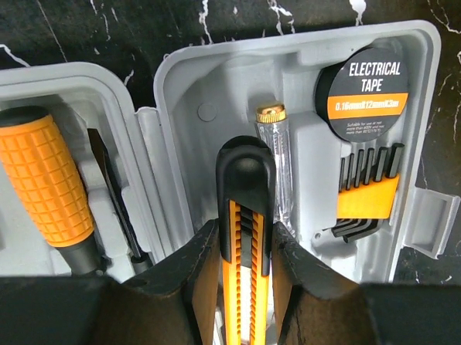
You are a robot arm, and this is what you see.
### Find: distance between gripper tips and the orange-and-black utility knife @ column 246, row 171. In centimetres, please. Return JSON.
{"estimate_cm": 4}

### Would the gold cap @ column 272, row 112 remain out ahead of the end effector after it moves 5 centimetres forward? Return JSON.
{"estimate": false}

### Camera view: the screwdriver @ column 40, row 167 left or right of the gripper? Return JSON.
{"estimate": "left"}

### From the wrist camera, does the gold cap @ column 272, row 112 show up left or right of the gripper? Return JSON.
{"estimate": "right"}

